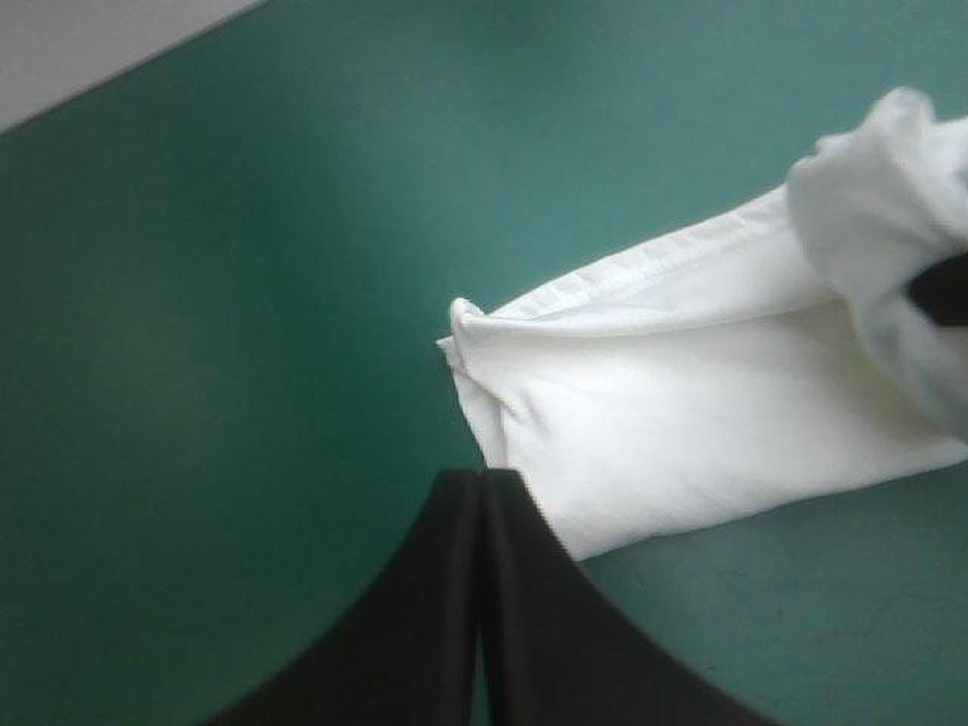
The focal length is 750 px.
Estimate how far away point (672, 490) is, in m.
0.369
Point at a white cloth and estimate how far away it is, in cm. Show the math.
Pixel: (684, 384)
Edge pixels: (649, 241), (744, 514)
Span in the image = √((744 − 649)² + (514 − 241)²) = 289 px
Real span ≈ 14.6 cm
Depth = focal length × real span / span in the image = 750 × 14.6 / 289 = 37.9 cm
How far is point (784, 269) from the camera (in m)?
0.385
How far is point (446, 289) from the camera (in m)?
0.413
